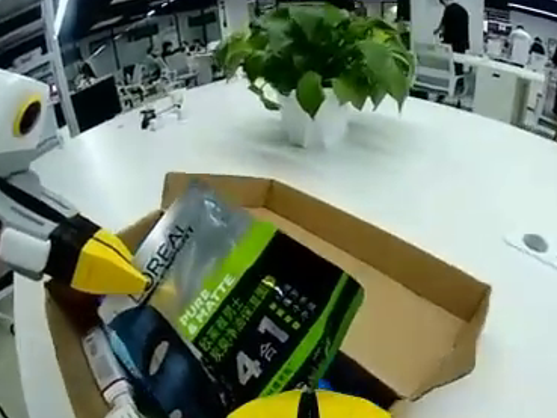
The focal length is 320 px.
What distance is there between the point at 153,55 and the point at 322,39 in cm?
657.7

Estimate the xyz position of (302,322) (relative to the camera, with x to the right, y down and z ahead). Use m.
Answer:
(0.011, 0.052, 0.140)

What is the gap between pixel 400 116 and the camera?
30.98 inches

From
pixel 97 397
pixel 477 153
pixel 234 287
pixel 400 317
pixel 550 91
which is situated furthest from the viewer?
pixel 550 91

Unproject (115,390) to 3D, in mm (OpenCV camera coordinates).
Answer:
(-141, 144, 208)

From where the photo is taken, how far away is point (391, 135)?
67.2cm

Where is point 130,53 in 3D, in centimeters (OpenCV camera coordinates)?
(-308.0, -329.4, 552.9)

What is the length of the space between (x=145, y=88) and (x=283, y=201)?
5714mm

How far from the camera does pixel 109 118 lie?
2.31 metres

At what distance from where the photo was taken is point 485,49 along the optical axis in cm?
395.4

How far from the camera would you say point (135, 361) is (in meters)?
0.16

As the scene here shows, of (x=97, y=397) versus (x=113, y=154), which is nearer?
(x=97, y=397)

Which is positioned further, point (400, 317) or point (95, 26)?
point (95, 26)

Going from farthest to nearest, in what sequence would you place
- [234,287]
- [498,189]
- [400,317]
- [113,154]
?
[113,154] → [498,189] → [400,317] → [234,287]

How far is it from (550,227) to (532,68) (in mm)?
5082

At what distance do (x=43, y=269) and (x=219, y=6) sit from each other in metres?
7.12

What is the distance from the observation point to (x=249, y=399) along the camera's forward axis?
0.413 feet

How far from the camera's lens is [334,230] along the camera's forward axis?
0.35m

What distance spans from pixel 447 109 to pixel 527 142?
290 mm

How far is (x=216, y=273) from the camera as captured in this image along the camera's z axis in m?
0.17

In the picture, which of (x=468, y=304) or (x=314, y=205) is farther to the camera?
(x=314, y=205)

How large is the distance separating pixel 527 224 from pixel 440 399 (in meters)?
0.32

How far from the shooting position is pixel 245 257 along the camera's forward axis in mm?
164
